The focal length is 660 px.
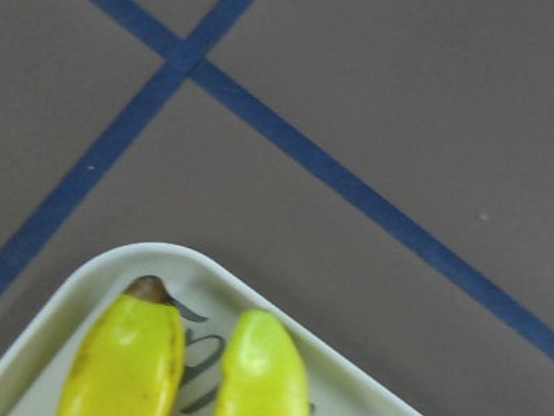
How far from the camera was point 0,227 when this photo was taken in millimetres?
234

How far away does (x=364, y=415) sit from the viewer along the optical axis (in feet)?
0.777

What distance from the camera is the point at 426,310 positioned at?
9.72 inches

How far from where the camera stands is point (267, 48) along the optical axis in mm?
255

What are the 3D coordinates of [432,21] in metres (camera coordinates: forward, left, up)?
(0.264, -0.062, 0.075)

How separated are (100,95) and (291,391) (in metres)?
0.125

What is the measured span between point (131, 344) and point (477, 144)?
153mm

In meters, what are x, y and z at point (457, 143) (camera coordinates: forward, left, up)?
(0.258, -0.072, 0.026)

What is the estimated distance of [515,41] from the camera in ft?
0.878

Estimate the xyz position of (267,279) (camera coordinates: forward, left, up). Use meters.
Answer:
(0.242, 0.004, -0.026)

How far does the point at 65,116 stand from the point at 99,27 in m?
0.035

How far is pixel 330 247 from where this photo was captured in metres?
0.246

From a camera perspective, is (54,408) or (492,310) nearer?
(54,408)

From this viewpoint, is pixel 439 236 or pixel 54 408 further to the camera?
pixel 439 236

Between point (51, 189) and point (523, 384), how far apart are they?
0.625 feet

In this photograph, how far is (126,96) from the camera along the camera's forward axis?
0.807 feet

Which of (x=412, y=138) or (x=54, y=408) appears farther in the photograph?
(x=412, y=138)

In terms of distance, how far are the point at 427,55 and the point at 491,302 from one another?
101mm

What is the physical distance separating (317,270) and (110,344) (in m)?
0.082

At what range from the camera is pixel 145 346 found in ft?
0.646

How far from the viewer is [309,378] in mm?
237
